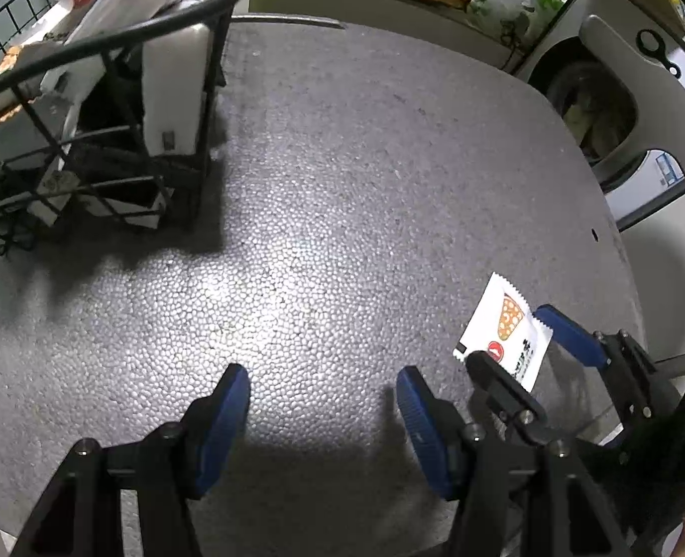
Q1. How far from the point at (356, 80) is the point at (482, 76), in cm?
A1. 18.7 centimeters

Q2. Would the point at (356, 80) be more than 10 centimeters from the camera in this shot? Yes or no?
A2. yes

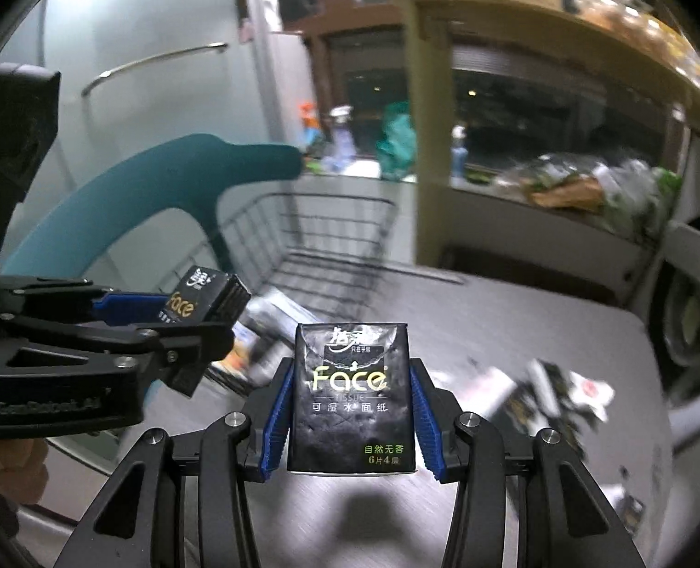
Q3. How far from the point at (276, 334) is the point at (154, 289), in cm?
A3. 58.2 centimeters

Q4. Would the point at (261, 230) be more than 46 centimeters from the camera in this shot? Yes or no?
A4. yes

